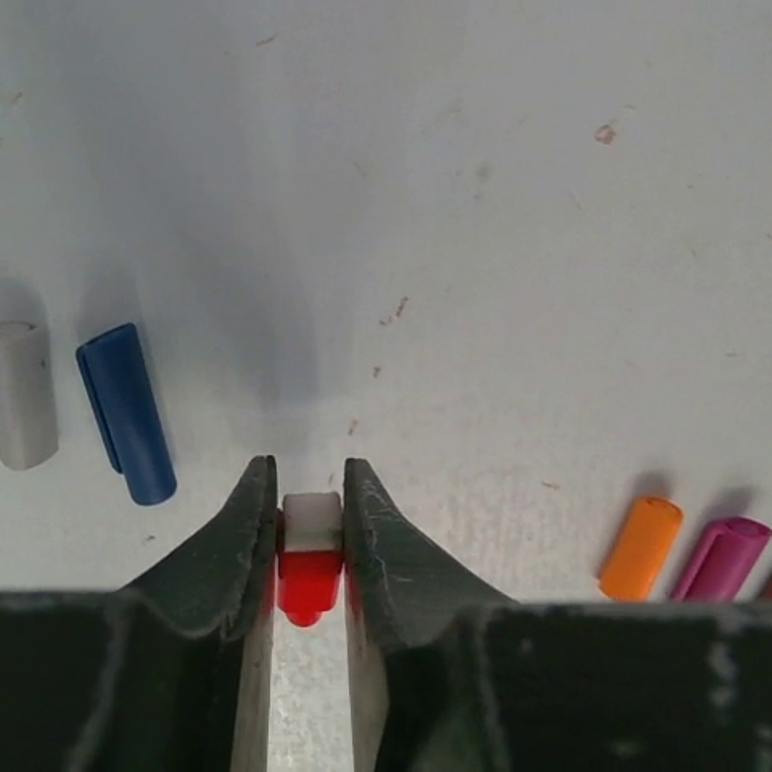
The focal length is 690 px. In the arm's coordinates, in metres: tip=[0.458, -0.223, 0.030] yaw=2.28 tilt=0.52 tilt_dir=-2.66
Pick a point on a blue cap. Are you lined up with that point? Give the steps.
Blue cap: pixel (108, 357)
Spot straight below the gripper: (304, 434)
Offset right in the picture ~ -0.042 m
Offset up in the picture ~ 0.025 m
Picture right, in the arm's axes = (cos(yaw), sin(yaw)) = (cos(2.28), sin(2.28)) = (-0.651, 0.759)
Picture up, in the arm's axes = (-sin(yaw), cos(yaw)) = (-0.759, -0.651)
Move = offset right * picture right + offset up * picture up = -0.042 * (-0.651, 0.759) + 0.025 * (-0.759, -0.651) = (0.008, -0.048) m
Target = tip + move = (0.458, -0.223) + (0.008, -0.048) = (0.466, -0.271) m
Length of the move = sqrt(0.008**2 + (-0.048)**2) = 0.049 m
Lined up (within 0.02 m)? 0.049 >= 0.02, so no
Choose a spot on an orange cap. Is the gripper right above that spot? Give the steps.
Orange cap: pixel (648, 529)
Spot straight below the gripper: (304, 434)
Offset right in the picture ~ 0.091 m
Offset up in the picture ~ -0.031 m
Picture right, in the arm's axes = (cos(yaw), sin(yaw)) = (cos(2.28), sin(2.28)) = (-0.651, 0.759)
Picture up, in the arm's axes = (-sin(yaw), cos(yaw)) = (-0.759, -0.651)
Move = offset right * picture right + offset up * picture up = 0.091 * (-0.651, 0.759) + (-0.031) * (-0.759, -0.651) = (-0.036, 0.089) m
Target = tip + move = (0.458, -0.223) + (-0.036, 0.089) = (0.422, -0.134) m
Length of the move = sqrt((-0.036)**2 + 0.089**2) = 0.096 m
Lined up (within 0.02 m)? 0.096 >= 0.02, so no
